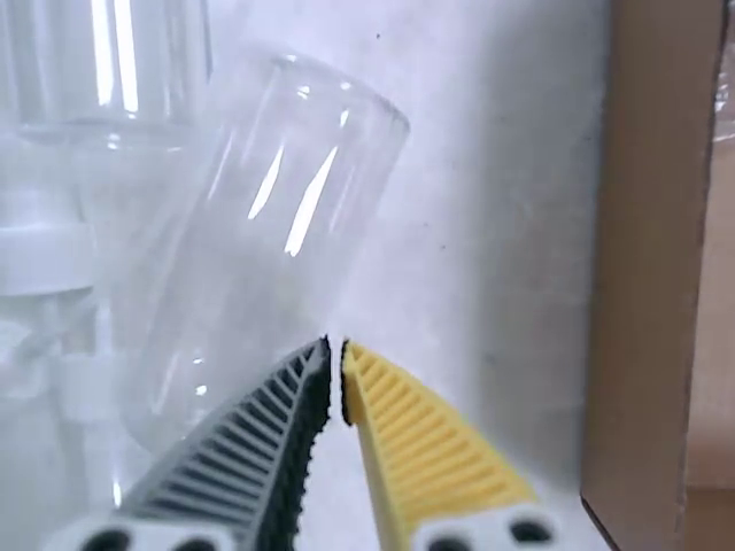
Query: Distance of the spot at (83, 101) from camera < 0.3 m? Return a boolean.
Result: true
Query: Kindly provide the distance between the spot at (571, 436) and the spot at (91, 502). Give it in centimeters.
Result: roughly 14.2 cm
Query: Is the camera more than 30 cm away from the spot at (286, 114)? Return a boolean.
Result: false
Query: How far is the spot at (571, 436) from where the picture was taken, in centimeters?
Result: roughly 15.1 cm
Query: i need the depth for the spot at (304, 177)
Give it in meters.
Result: roughly 0.145 m
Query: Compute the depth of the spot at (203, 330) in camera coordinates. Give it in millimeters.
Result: roughly 150 mm
